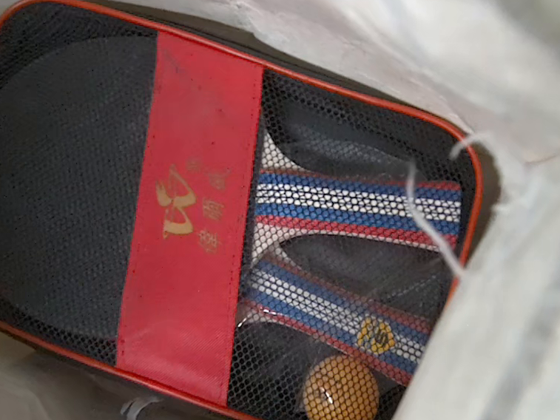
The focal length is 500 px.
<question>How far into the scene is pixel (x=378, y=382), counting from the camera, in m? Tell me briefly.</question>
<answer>The distance between the lens and pixel (x=378, y=382) is 0.239 metres.</answer>
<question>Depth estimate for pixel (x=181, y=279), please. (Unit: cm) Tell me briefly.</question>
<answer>The depth of pixel (x=181, y=279) is 25.9 centimetres.</answer>
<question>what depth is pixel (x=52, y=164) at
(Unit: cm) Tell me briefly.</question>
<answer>In this image, the depth of pixel (x=52, y=164) is roughly 28.2 centimetres.</answer>
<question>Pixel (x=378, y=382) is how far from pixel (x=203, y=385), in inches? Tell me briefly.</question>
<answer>The estimated distance from pixel (x=378, y=382) to pixel (x=203, y=385) is 3.4 inches.</answer>
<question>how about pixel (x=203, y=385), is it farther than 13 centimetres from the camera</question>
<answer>yes</answer>
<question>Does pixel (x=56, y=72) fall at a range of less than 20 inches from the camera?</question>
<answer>yes</answer>
